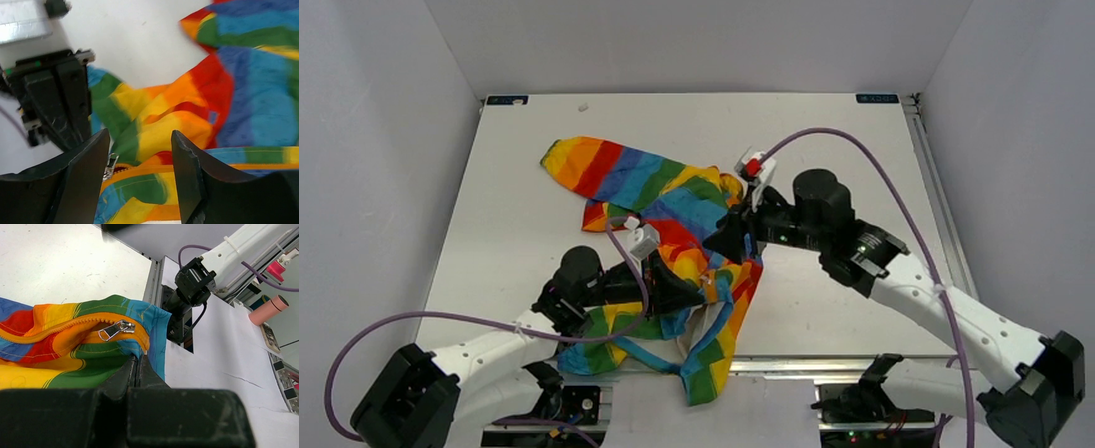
### The spot at <131, 44> — depth?
48.7 cm.

### The jacket @ <263, 97> — depth?
31.6 cm.

### The spot at <187, 184> — depth?
9.3 cm.

### The spot at <222, 188> — depth?
5.2 cm.

